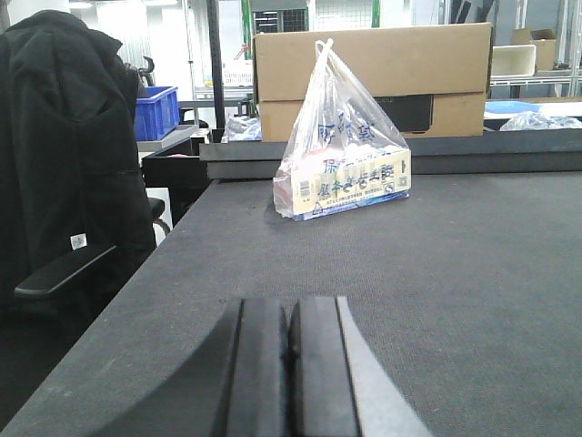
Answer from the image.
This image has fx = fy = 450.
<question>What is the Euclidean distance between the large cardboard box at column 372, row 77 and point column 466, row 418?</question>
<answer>Approx. 693 millimetres.</answer>
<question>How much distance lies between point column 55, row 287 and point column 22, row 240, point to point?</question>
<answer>Approx. 274 millimetres.</answer>
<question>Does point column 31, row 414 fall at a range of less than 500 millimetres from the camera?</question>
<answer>Yes.</answer>
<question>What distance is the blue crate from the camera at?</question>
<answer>Approx. 1496 millimetres.</answer>
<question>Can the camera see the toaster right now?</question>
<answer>No.</answer>
